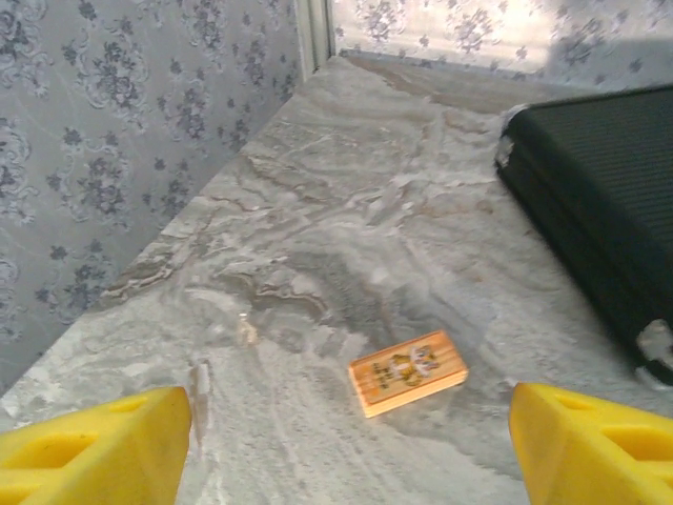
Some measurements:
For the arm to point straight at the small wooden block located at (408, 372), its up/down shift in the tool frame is 8.5 cm down.
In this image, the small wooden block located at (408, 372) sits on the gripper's right.
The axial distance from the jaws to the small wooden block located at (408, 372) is 10.7 cm.
